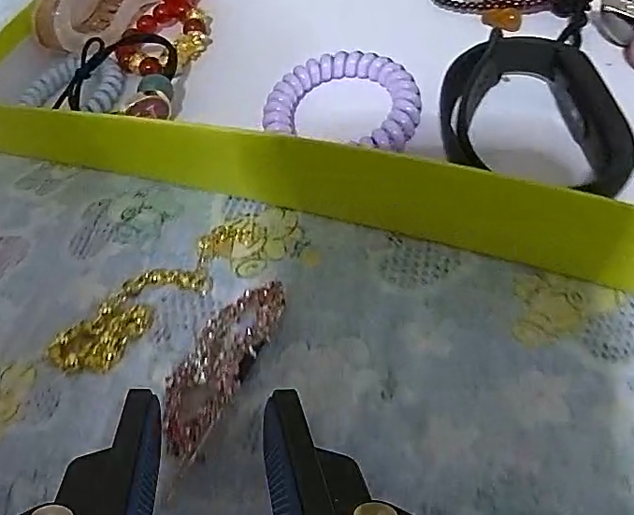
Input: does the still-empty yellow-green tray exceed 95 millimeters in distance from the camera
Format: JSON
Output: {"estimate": null}
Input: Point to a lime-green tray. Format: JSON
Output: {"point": [306, 176]}
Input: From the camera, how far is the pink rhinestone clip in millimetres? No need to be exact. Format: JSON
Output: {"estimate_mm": 140}
